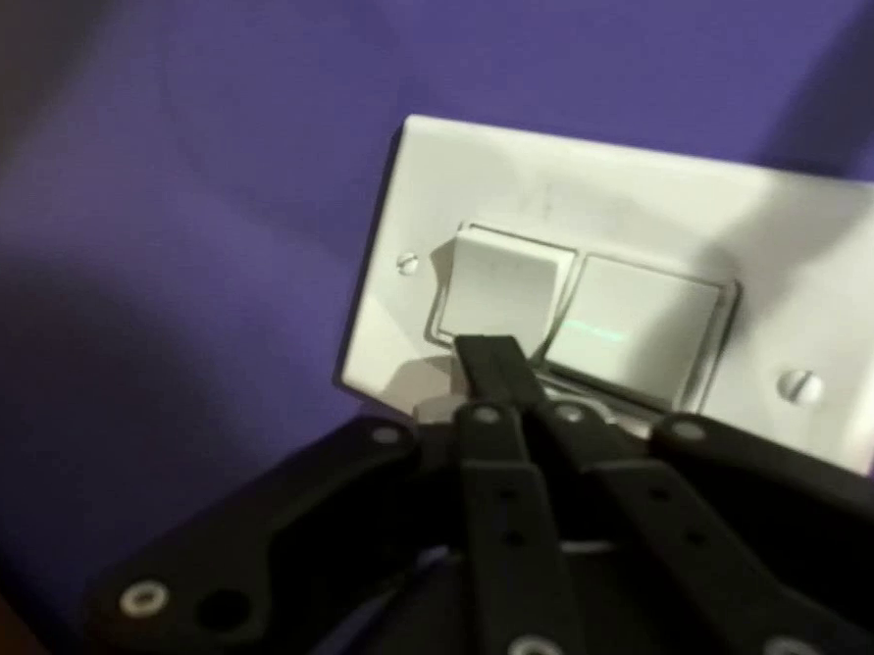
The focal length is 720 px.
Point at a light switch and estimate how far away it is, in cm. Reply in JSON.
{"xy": [792, 273], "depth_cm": 13.4}
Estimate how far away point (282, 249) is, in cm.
22.5
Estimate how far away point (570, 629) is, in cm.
7.2
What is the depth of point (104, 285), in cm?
28.9
